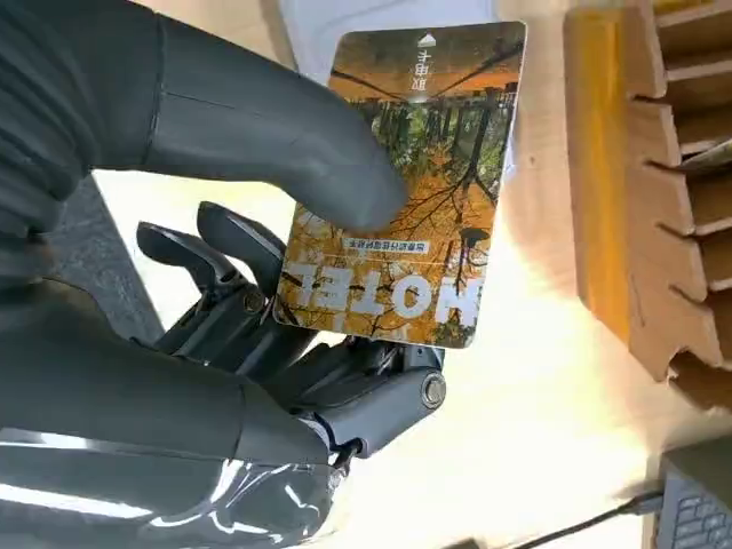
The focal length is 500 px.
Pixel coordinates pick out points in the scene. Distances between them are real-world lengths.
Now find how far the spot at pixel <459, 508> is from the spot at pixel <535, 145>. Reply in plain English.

About 260mm apart.

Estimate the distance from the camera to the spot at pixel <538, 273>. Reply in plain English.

Approximately 295mm.

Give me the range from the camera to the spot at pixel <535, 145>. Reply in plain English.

That's 264mm.

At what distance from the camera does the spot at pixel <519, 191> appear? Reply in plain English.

Depth: 273mm.

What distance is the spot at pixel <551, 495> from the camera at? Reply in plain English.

I'd estimate 365mm.

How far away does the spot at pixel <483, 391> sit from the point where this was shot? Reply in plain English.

Estimated at 322mm.

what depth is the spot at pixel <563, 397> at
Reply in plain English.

It's roughly 334mm from the lens.

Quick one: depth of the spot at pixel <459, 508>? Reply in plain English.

Estimated at 356mm.

